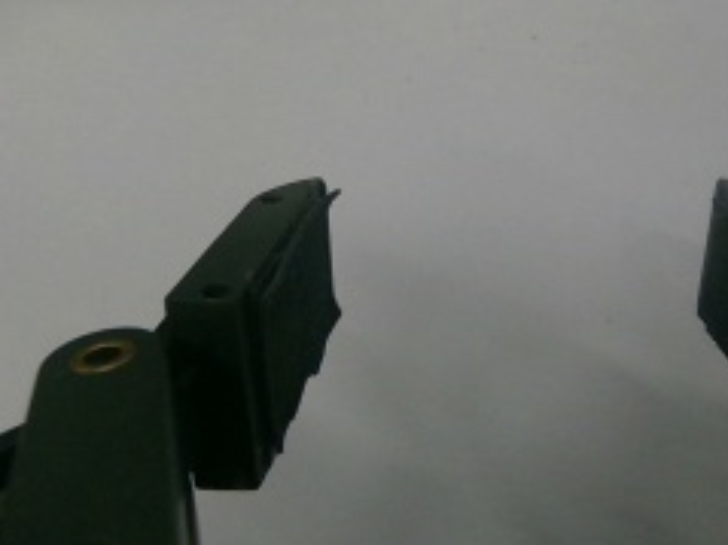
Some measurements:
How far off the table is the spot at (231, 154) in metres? 0.000 metres
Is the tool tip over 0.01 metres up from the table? yes
